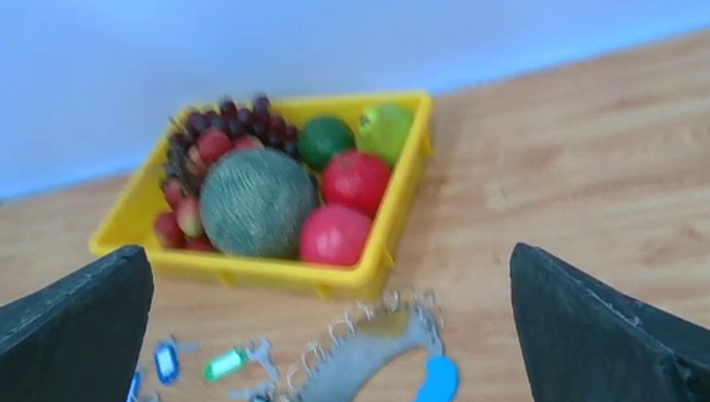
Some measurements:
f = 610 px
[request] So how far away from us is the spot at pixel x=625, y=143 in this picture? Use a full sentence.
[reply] The spot at pixel x=625, y=143 has a depth from the camera of 60.5 centimetres.
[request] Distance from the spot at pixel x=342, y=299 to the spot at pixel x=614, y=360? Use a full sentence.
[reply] The distance of the spot at pixel x=614, y=360 from the spot at pixel x=342, y=299 is about 51.5 centimetres.
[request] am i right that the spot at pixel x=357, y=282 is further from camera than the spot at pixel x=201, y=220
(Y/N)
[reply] N
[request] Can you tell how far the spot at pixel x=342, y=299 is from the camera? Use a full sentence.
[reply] The z-distance from the camera to the spot at pixel x=342, y=299 is 60.1 centimetres.
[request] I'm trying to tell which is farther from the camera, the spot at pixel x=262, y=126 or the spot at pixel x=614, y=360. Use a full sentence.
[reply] When the spot at pixel x=262, y=126 and the spot at pixel x=614, y=360 are compared by camera distance, the farther is the spot at pixel x=262, y=126.
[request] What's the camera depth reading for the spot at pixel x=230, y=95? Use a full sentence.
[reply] The photo places the spot at pixel x=230, y=95 at a depth of 80.9 centimetres.
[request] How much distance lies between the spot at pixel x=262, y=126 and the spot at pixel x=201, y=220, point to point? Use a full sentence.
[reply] A string stretched from the spot at pixel x=262, y=126 to the spot at pixel x=201, y=220 would measure 14.7 centimetres.
